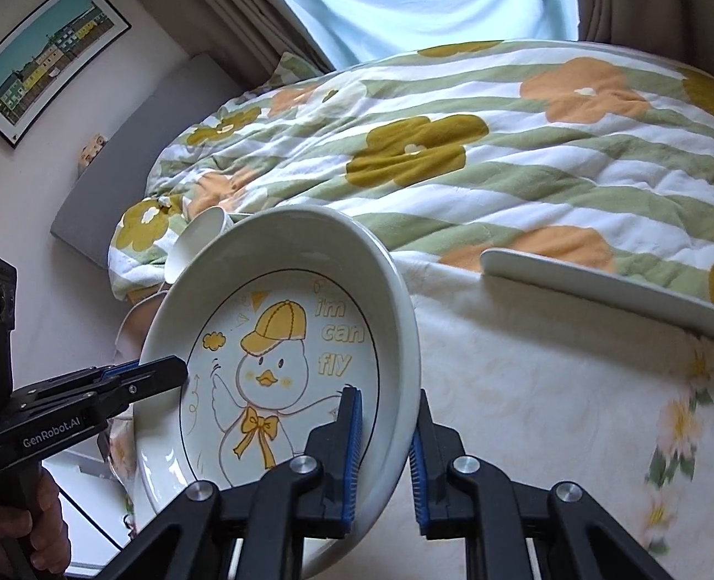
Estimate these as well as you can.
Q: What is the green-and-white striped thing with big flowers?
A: It is a quilt spread over a bed.
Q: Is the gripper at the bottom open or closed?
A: Closed on the plate's rim
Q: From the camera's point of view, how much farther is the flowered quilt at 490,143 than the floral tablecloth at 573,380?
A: That's about 38.4 centimetres.
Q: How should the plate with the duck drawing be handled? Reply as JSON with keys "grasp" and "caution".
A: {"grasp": "hold it firmly by the rim", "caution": "set it down gently, as it may chip or break"}
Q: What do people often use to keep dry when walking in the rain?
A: An umbrella or raincoat
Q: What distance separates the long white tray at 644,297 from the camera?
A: Estimated at 14.8 centimetres.
